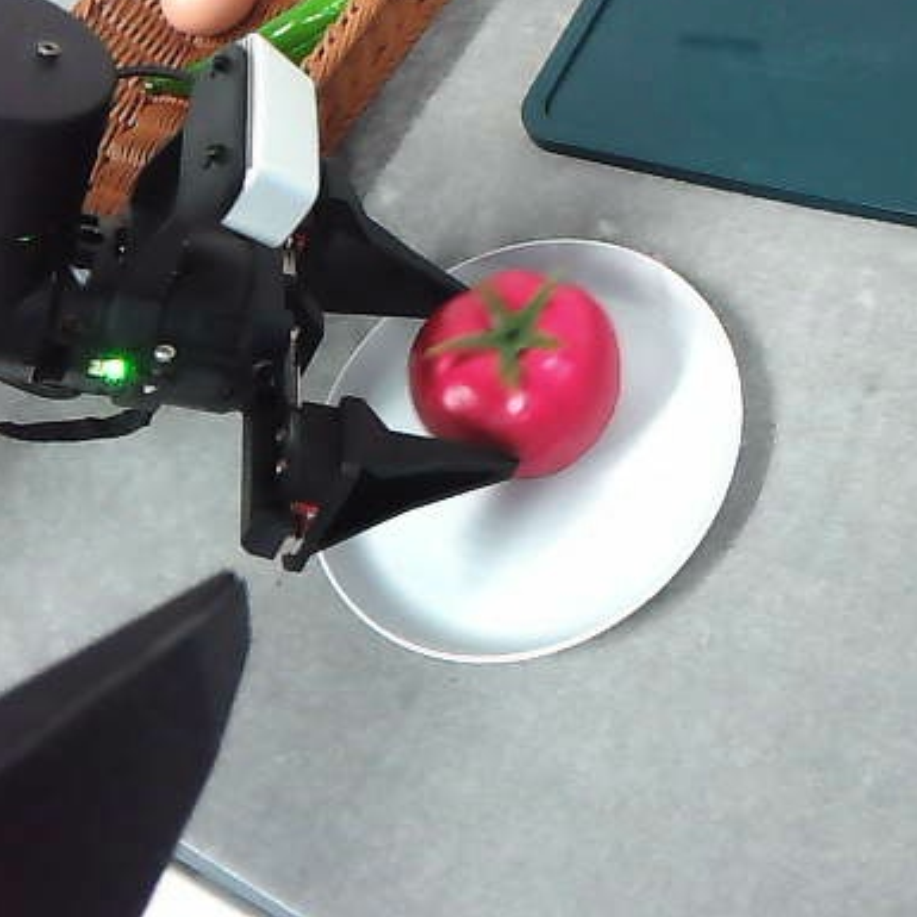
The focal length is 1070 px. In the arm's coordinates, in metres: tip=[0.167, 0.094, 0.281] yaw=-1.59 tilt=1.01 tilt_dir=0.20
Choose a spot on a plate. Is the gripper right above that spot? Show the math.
Plate: at (668, 468)
Spot straight below the gripper: (896, 906)
Offset right in the image ~ -0.064 m
Offset up in the image ~ 0.153 m
Image right, in the arm's axes = (cos(yaw), sin(yaw)) = (cos(-1.59), sin(-1.59)) = (-0.019, -1.000)
Image up, in the arm's axes = (-sin(yaw), cos(yaw)) = (1.000, -0.019)
Move = offset right * image right + offset up * image up = -0.064 * (-0.019, -1.000) + 0.153 * (1.000, -0.019) = (0.154, 0.061) m
New position = tip + move = (0.167, 0.094) + (0.154, 0.061) = (0.321, 0.155) m
Distance to move = sqrt(0.154**2 + 0.061**2) = 0.166 m
Lined up (within 0.02 m)? 0.166 >= 0.02, so no
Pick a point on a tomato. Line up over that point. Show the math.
Tomato: at (518, 372)
Spot straight below the gripper: (896, 906)
Offset right in the image ~ -0.102 m
Offset up in the image ~ 0.167 m
Image right, in the arm's axes = (cos(yaw), sin(yaw)) = (cos(-1.59), sin(-1.59)) = (-0.019, -1.000)
Image up, in the arm's axes = (-sin(yaw), cos(yaw)) = (1.000, -0.019)
Move = offset right * image right + offset up * image up = -0.102 * (-0.019, -1.000) + 0.167 * (1.000, -0.019) = (0.169, 0.099) m
New position = tip + move = (0.167, 0.094) + (0.169, 0.099) = (0.336, 0.193) m
Distance to move = sqrt(0.169**2 + 0.099**2) = 0.196 m
Already lined up (within 0.02 m)? 0.196 >= 0.02, so no
